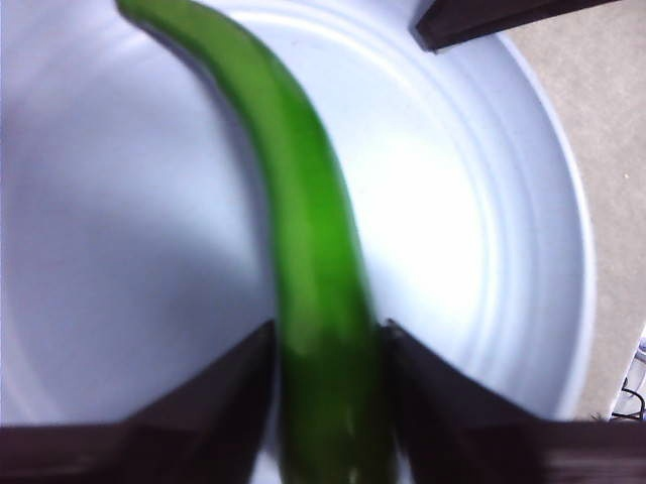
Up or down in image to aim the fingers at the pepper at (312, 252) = up
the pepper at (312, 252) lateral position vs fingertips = 0.5 centimetres left
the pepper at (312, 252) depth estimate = 12.4 centimetres
